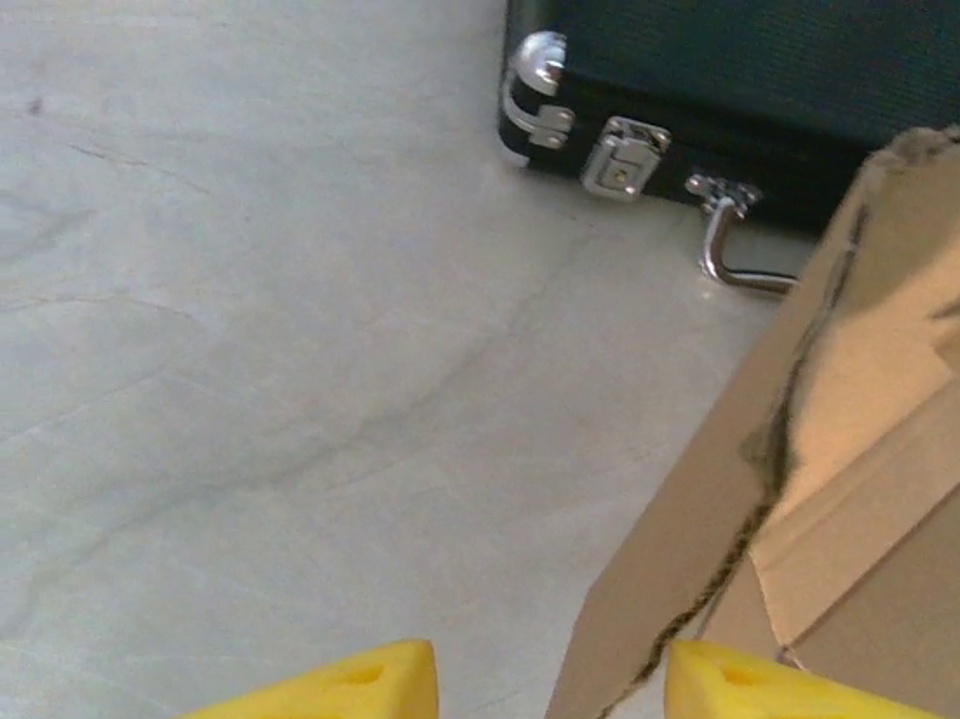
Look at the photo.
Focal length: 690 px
gripper-frame up/down to the case @ (715, 103)	up: 7 cm
fingertips to the case @ (715, 103) along approach axis	23 cm
required lateral move for the metal latch @ (624, 157)	right
camera-to-metal latch @ (624, 157) distance	28 cm
the case @ (715, 103) left-right relation to gripper	right
